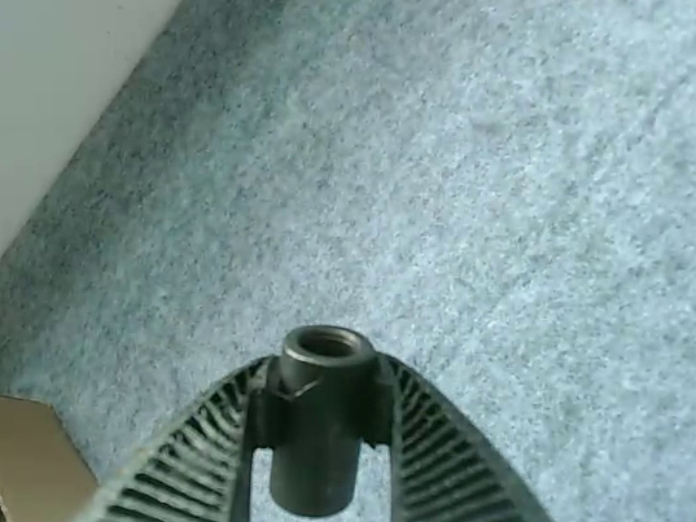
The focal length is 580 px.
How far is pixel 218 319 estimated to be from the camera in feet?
0.868

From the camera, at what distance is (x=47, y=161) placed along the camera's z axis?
390 millimetres

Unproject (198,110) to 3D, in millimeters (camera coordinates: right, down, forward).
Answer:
(-83, -84, 329)

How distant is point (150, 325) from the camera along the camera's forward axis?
0.948ft

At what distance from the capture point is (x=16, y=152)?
37.7cm

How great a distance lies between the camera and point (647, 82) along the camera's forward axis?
0.191 m

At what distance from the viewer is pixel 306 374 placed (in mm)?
112

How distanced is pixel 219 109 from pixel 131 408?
161 mm

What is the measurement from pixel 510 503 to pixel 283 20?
28.9cm

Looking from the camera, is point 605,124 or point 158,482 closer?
point 158,482

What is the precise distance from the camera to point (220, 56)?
33.5 centimetres

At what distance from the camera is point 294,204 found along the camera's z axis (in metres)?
0.262

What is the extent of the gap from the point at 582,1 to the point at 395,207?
0.334 feet

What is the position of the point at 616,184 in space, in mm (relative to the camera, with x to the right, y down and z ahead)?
(85, -24, 185)

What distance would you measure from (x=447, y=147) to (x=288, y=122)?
91 mm

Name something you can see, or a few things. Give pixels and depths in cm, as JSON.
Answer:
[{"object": "dark sleeve", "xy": [319, 402], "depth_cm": 11.3}]
